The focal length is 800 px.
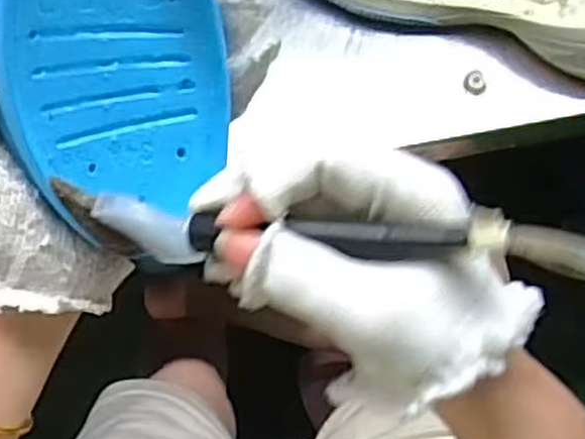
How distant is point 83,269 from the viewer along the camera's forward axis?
1.045ft

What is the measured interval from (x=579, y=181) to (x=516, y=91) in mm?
726

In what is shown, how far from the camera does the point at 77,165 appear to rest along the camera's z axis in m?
0.308

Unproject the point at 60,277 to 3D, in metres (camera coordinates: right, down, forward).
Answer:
(-0.092, 0.023, 0.310)

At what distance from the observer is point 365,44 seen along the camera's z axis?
57.2cm

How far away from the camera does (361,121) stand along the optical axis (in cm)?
54.9

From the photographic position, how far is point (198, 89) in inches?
12.69

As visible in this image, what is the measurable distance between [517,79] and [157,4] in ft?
1.141

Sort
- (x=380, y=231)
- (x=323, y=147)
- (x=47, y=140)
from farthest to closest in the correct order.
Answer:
(x=323, y=147), (x=47, y=140), (x=380, y=231)

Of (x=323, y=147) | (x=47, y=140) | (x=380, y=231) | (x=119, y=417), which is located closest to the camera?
(x=380, y=231)

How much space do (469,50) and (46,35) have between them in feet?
1.205

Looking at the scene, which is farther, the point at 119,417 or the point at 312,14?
the point at 119,417

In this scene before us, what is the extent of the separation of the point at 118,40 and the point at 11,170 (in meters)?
0.063

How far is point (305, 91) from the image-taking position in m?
0.551

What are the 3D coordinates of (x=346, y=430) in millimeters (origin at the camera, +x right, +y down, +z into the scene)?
(41, 163, 607)

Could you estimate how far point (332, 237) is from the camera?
268mm

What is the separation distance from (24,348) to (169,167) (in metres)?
0.096

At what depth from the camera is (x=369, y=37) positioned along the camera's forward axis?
0.575 metres

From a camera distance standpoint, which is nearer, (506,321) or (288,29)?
(506,321)

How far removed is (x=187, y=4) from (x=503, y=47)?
332mm

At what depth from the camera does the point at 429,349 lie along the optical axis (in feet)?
0.848

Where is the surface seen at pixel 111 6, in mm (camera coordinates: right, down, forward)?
(-66, -77, 295)

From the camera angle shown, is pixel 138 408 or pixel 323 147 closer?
pixel 323 147
